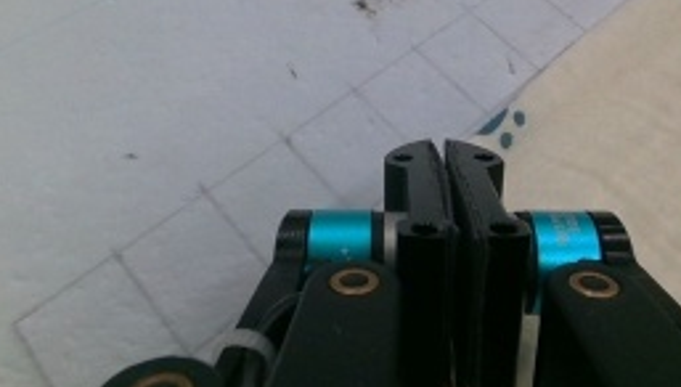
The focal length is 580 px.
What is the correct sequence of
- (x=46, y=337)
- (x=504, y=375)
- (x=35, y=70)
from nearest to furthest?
1. (x=504, y=375)
2. (x=46, y=337)
3. (x=35, y=70)

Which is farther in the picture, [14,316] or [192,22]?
[192,22]

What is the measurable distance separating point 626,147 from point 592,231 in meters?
0.063

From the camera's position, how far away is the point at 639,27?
0.478 ft

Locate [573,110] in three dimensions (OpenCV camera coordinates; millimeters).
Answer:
(55, -20, 132)

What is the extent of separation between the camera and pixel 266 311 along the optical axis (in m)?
0.074

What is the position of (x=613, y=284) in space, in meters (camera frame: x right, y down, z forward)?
(0.033, 0.011, 0.067)

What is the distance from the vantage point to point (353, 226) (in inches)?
3.19

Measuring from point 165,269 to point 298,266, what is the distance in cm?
4.0

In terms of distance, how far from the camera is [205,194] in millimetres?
117

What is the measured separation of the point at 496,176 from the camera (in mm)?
91

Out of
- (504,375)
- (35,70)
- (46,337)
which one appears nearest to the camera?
(504,375)

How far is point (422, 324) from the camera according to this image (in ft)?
0.253

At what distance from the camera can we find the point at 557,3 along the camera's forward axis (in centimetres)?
14.8

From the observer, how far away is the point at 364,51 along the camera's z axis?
136mm

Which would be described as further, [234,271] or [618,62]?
[618,62]

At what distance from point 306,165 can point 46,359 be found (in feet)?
0.189

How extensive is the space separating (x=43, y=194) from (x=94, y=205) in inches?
0.39

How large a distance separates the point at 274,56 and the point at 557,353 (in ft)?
0.309

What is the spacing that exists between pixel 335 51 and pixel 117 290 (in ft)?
0.230

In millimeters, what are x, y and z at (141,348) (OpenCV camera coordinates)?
(-34, 27, 103)

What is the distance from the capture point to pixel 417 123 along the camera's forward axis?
12.8cm

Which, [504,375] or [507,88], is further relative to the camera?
[507,88]
